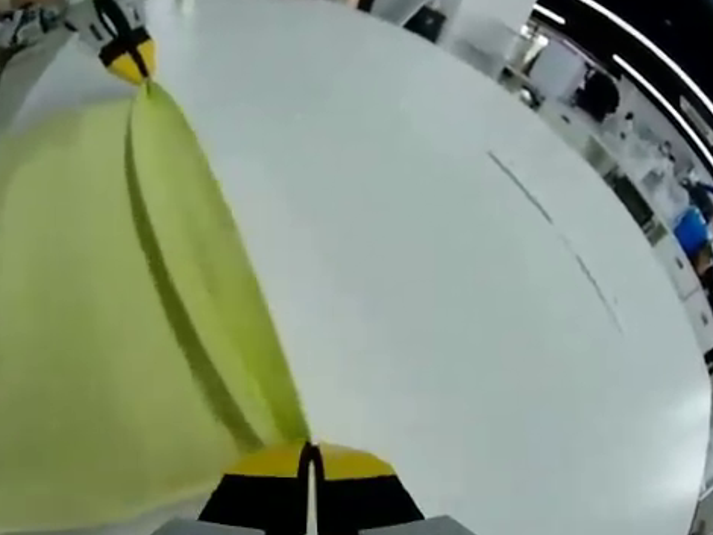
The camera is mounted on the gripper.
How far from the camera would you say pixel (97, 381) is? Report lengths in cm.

9.9 centimeters

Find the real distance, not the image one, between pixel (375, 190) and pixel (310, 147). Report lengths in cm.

6.8 centimeters

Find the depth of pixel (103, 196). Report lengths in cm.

16.0 centimeters

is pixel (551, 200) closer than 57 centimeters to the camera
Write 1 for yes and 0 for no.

1

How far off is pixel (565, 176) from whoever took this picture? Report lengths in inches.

19.7 inches

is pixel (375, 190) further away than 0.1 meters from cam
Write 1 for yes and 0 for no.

1

